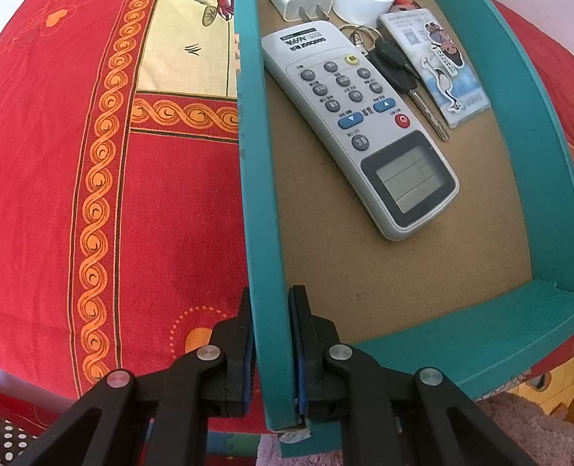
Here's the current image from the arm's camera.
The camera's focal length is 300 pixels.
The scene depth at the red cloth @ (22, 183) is 14.0 centimetres.
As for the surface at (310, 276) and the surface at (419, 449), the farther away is the surface at (310, 276).
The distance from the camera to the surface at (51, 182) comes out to 14.4 centimetres.
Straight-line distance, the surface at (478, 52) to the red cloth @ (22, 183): 35.5 centimetres.
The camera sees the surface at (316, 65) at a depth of 14.7 centimetres.
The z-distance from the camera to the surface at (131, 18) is 16.7 centimetres.
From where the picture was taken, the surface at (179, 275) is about 15.1 centimetres away.
